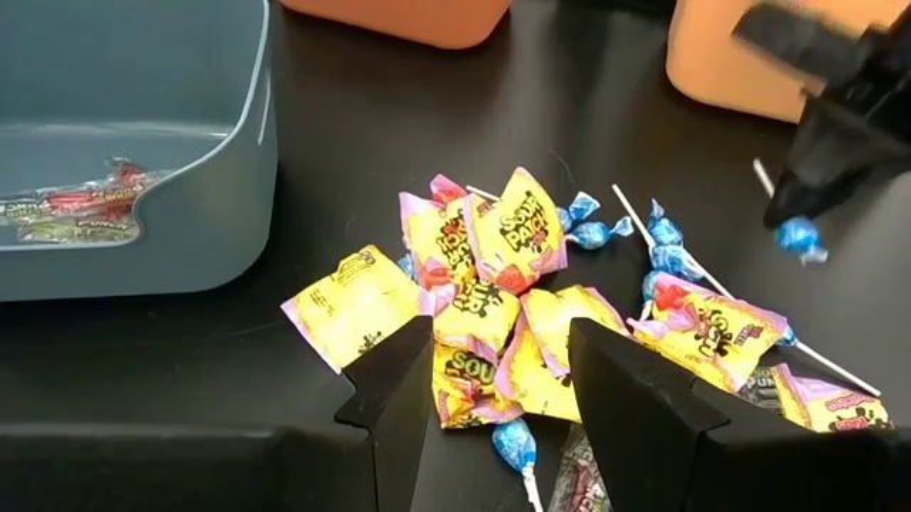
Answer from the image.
Would a line sliding down from the top of the photo reach the blue-wrapped lollipop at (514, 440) before the yellow packet at (352, 307)? Answer: no
If this photo were printed on thin paper and viewed from the back against a light, which side would the blue-grey bin at (134, 76) be on, right or left? Answer: right
If the blue-wrapped lollipop is pushed straight away from the yellow packet at (352, 307), which way does the blue-wrapped lollipop slide in the image, left or right? Answer: right
When the blue-wrapped lollipop and the yellow packet at (352, 307) are slid together sideways, which edge of the blue-wrapped lollipop makes contact, left or right? Answer: left
Which of the blue-wrapped lollipop or the yellow packet at (352, 307) sits with a smaller gap to the image's upper border? Answer: the yellow packet
